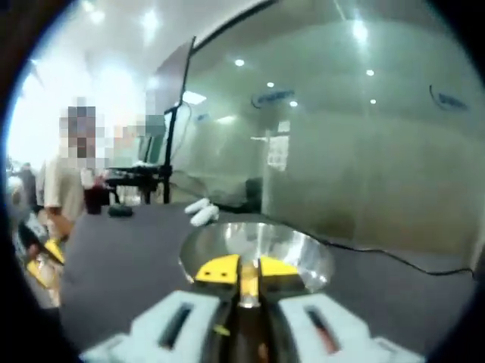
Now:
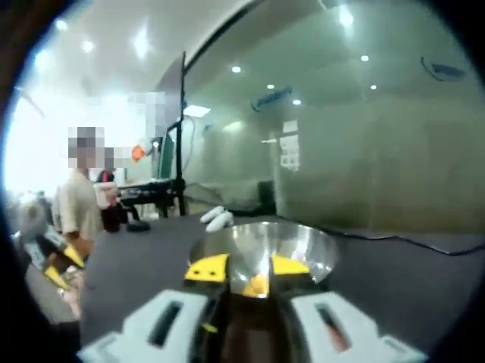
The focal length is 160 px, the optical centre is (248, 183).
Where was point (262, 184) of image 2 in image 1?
[250, 181]
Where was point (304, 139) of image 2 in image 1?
[295, 141]
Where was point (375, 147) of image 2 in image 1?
[368, 161]
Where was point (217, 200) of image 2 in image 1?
[202, 191]
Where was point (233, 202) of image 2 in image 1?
[218, 195]
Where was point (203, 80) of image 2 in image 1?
[205, 68]
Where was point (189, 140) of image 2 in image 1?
[182, 127]
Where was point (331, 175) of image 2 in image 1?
[320, 181]
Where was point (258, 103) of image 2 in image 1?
[258, 100]
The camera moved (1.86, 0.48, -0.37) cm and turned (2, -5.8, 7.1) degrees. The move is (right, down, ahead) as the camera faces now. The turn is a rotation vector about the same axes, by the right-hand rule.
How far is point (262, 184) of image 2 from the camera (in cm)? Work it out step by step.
In image 1: (250, 181)
Lens distortion: small
Without the rotation = (250, 181) rotated by (-2, 5.8, -7.1) degrees = (266, 185)
Disparity in x = 266 - 262 = 4 px, too small to triangulate
Depth by eye ~ 77.0 cm
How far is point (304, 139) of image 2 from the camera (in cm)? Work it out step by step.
In image 1: (295, 141)
Lens distortion: small
Without the rotation = (295, 141) rotated by (-2, 5.8, -7.1) degrees = (307, 139)
Disparity in x = 307 - 304 = 3 px, too small to triangulate
Depth by eye ~ 57.4 cm
